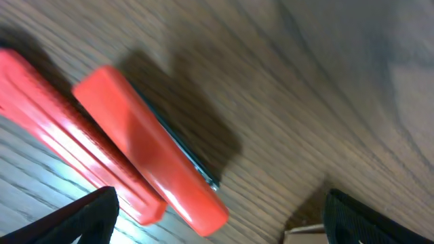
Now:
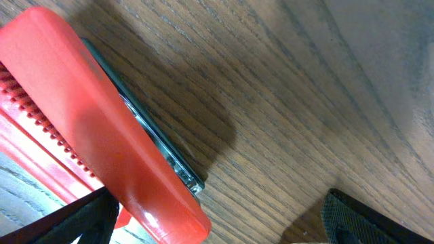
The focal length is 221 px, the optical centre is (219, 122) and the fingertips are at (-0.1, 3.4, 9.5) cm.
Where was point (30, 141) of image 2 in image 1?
[86, 154]
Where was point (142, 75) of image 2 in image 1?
[169, 103]
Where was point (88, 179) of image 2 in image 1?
[132, 183]
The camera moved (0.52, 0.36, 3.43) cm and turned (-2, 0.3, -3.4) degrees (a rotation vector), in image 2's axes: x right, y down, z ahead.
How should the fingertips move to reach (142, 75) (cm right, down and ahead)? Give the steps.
Same point in image 1: (169, 103)
Lens distortion: small
With the camera's turn undone = (169, 103) rotated by (2, -0.3, 3.4) degrees = (169, 92)
Shift in x = 169 - 142 = 27 px
Pixels from centre = 169 - 219 = -50 px
Depth = (focal length * move right - pixels from centre * move ahead) / shift = (221 * 0.52 - (-50) * 3.43) / 27 = (114.92 - (-171.5)) / 27 = 286.42 / 27 = 10.6 cm
Right of the camera = (x - centre x) * depth / focal length = (142 - 219) * 10.6 / 221 = -3.7 cm
Down from the camera = (y - centre y) * depth / focal length = (75 - 122) * 10.6 / 221 = -2.3 cm
From the fingertips = (right, down, depth) - fingertips = (-3.7, -2.3, 10.6) - (-0.1, 3.4, 9.5) = (-3.6, -5.7, 1.1) cm
Would closing now pinch that exact spot? no
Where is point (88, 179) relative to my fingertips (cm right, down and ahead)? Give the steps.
Same point in image 1: (132, 183)
Lens distortion: small
With the camera's turn undone = (132, 183) rotated by (2, -0.3, 3.4) degrees = (128, 170)
Shift in x = 128 - 88 = 40 px
Pixels from centre = 128 - 219 = -91 px
Depth = (focal length * move right - pixels from centre * move ahead) / shift = (221 * 0.52 - (-91) * 3.43) / 40 = (114.92 - (-312.13)) / 40 = 427.05 / 40 = 10.7 cm
Right of the camera = (x - centre x) * depth / focal length = (88 - 219) * 10.7 / 221 = -6.3 cm
Down from the camera = (y - centre y) * depth / focal length = (179 - 122) * 10.7 / 221 = 2.8 cm
From the fingertips = (right, down, depth) - fingertips = (-6.3, 2.8, 10.7) - (-0.1, 3.4, 9.5) = (-6.2, -0.6, 1.2) cm
Would closing now pinch that exact spot? no
